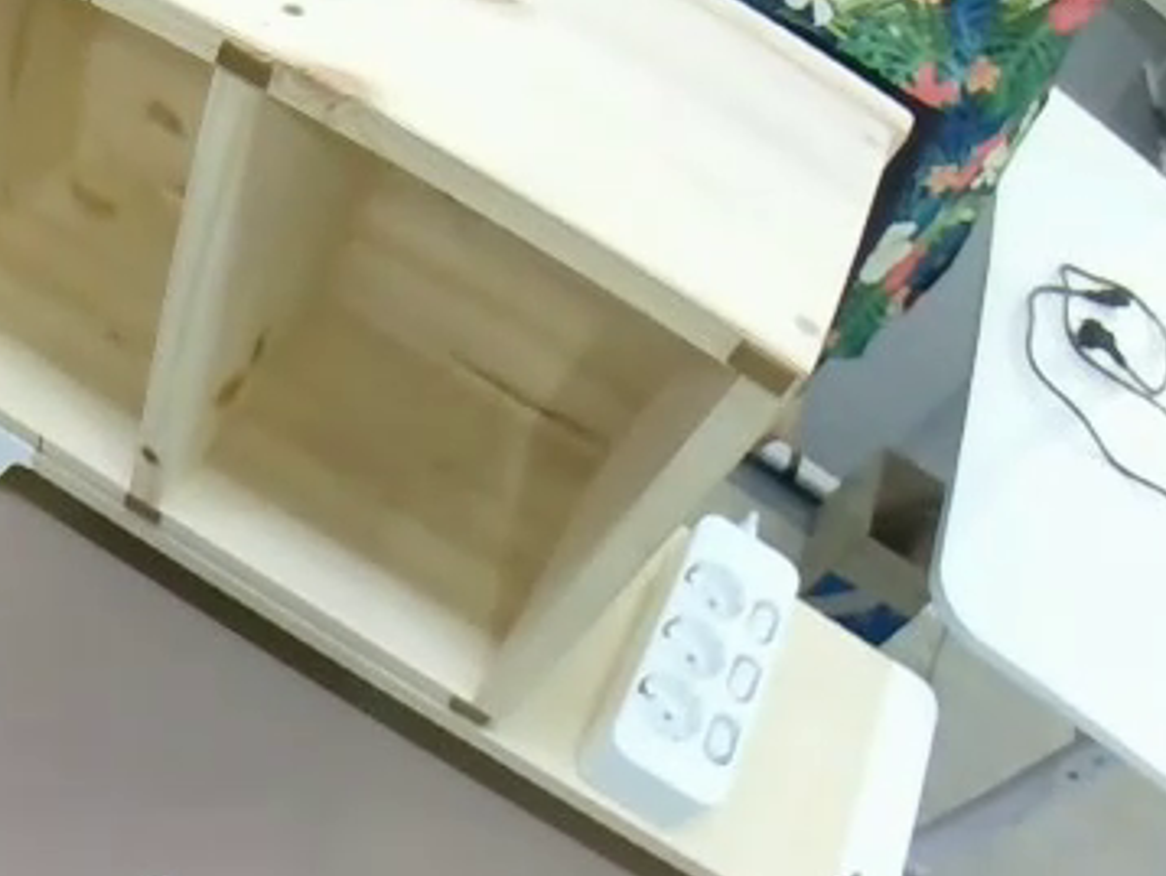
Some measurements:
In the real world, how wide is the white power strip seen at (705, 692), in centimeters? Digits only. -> 6.8
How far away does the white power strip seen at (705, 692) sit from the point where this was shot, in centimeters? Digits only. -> 59.7
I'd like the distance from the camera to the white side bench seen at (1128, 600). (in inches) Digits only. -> 38.1
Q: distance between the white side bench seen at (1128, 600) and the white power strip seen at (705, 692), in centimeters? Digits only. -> 60.7
